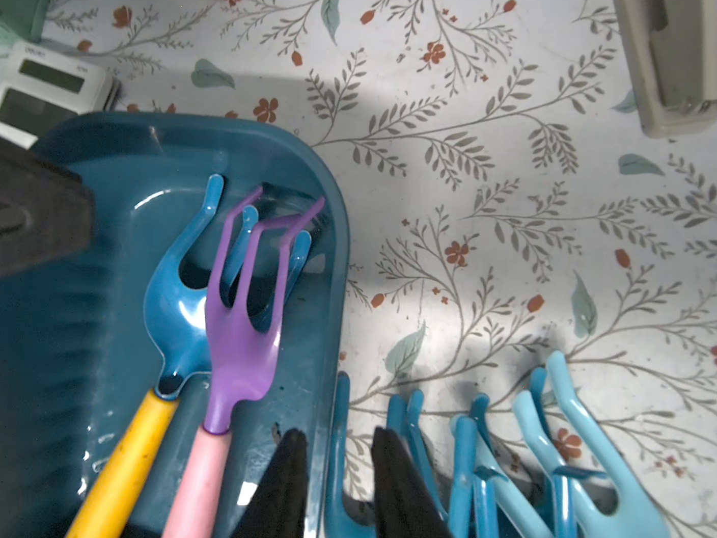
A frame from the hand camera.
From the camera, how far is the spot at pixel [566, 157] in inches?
Roughly 7.8 inches from the viewpoint.

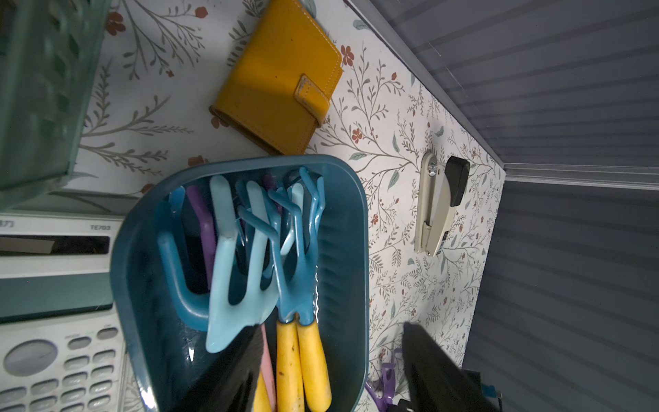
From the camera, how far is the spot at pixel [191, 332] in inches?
Roughly 7.1 inches from the viewpoint.

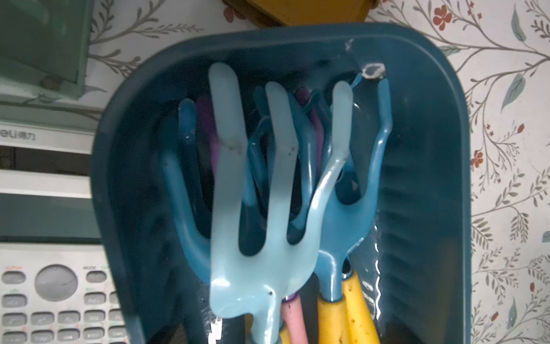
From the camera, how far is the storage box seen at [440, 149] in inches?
Roughly 5.8 inches from the viewpoint.

